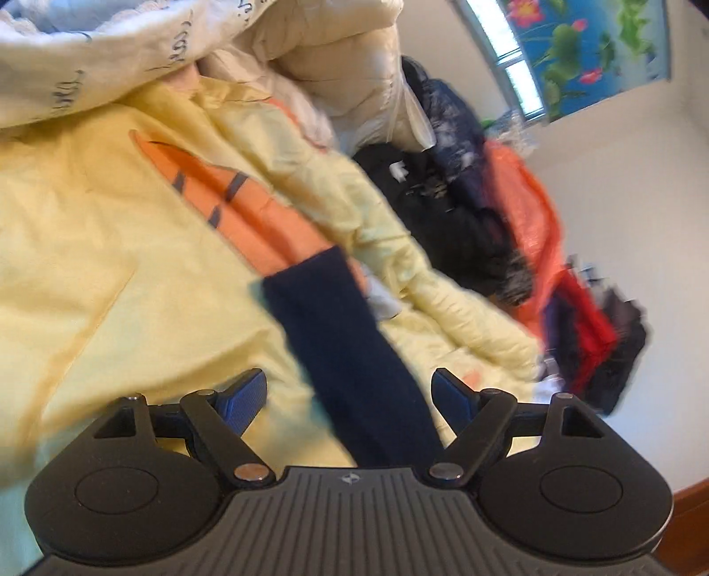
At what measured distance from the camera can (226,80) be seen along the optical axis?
202 millimetres

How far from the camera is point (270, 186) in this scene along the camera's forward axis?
210 mm

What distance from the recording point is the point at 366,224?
253mm

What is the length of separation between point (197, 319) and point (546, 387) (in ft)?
2.449

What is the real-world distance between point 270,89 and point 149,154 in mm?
141

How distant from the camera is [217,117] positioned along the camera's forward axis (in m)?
0.186

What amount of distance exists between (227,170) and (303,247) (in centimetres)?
6.9

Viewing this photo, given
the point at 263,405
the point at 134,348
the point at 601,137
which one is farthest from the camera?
the point at 601,137

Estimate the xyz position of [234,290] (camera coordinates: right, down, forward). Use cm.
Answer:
(-5.5, -0.2, 15.3)

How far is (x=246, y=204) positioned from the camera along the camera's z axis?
187 millimetres

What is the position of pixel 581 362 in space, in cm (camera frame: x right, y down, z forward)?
(109.9, 31.7, 126.4)

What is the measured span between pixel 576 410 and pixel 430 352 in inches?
8.26

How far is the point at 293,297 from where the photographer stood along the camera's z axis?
171 mm

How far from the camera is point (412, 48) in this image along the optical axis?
1.354m

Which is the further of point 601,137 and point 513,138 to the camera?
point 601,137

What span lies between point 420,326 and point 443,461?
23.1 cm

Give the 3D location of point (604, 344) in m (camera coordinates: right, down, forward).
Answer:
(1.203, 0.234, 1.206)

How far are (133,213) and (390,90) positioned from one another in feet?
0.905

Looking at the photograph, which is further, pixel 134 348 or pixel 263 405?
pixel 263 405

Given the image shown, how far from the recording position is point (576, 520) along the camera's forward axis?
0.037 metres

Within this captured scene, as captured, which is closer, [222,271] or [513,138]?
[222,271]

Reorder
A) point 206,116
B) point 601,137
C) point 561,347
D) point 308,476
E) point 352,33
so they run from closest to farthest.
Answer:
point 308,476, point 206,116, point 352,33, point 561,347, point 601,137

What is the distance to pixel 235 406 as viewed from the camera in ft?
0.341
